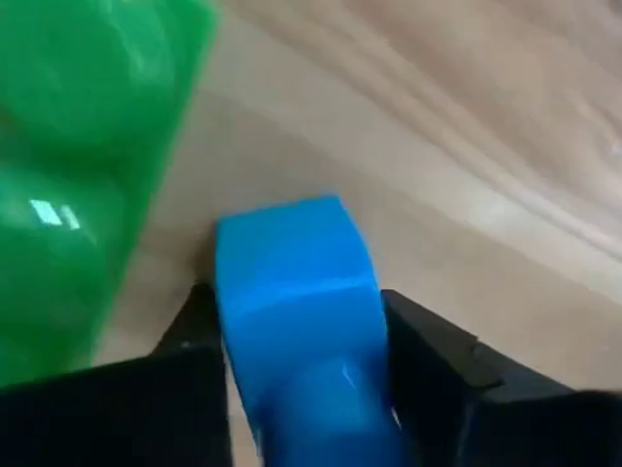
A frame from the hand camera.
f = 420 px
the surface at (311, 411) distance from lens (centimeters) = 7.2
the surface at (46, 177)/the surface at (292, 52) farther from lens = surface at (292, 52)
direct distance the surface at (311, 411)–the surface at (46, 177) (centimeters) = 5.8
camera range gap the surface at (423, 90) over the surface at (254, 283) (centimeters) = 2.4
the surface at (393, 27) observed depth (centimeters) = 9.3
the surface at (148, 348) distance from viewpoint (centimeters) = 11.9
